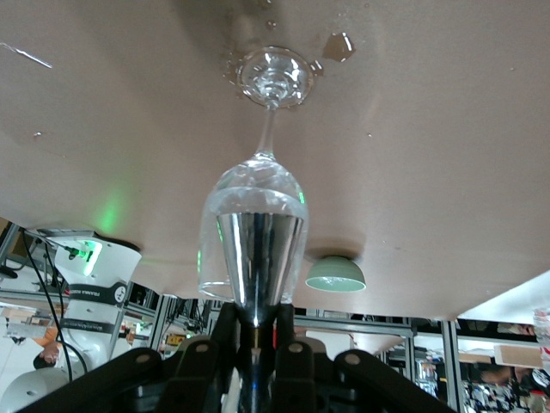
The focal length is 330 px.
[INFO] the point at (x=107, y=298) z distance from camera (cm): 76
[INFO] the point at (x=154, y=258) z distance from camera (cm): 92
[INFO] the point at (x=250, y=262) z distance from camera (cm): 14
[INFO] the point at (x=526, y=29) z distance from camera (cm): 24
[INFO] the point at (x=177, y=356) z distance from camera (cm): 12
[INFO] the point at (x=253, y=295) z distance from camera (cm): 14
